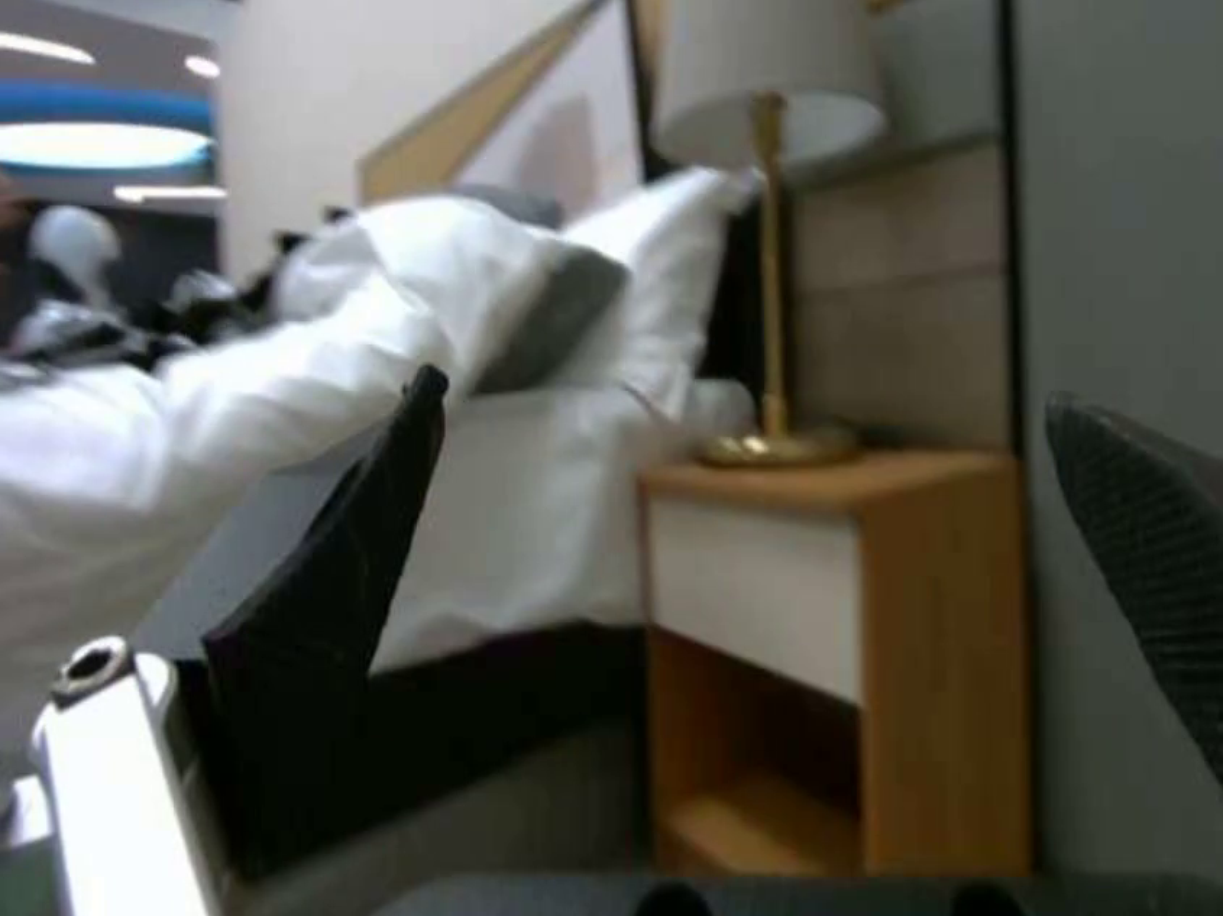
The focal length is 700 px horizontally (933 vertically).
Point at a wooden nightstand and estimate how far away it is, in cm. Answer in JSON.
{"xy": [837, 608], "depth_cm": 69.1}
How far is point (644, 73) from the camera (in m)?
1.284
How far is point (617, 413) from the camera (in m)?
0.909
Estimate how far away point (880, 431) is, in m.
1.026
